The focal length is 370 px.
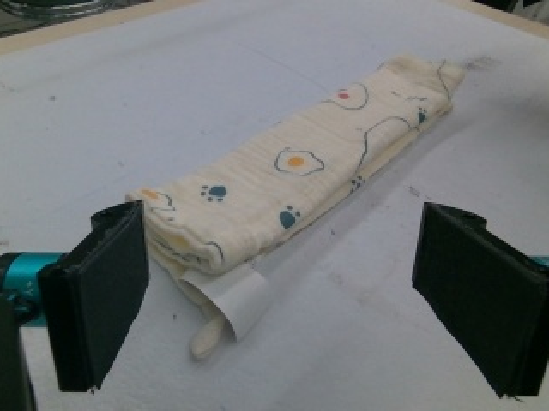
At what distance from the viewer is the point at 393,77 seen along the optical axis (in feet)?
1.079

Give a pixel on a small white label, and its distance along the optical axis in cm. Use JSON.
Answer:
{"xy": [242, 303], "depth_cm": 17.6}

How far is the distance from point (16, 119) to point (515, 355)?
316 mm

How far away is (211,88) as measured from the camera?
0.322 m

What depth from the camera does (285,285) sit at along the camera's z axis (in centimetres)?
19.9

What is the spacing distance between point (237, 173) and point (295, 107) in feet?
0.403

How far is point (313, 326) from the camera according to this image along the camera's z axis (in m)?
0.185

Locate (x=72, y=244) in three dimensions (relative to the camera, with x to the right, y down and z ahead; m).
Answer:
(-0.111, 0.021, 0.195)

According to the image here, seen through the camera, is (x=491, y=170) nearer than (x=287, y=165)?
No

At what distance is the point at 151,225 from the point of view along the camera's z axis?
0.603 ft

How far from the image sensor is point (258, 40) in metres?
0.398

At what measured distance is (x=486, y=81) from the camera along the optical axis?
1.304ft

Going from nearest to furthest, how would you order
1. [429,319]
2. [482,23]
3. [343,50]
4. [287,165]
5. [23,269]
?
1. [23,269]
2. [429,319]
3. [287,165]
4. [343,50]
5. [482,23]

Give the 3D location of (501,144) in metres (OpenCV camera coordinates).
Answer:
(0.188, -0.051, 0.324)

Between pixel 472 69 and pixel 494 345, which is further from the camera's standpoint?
pixel 472 69

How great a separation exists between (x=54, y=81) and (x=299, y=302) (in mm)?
273

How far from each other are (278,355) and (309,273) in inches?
1.98

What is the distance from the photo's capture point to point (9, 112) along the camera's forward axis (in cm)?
26.4
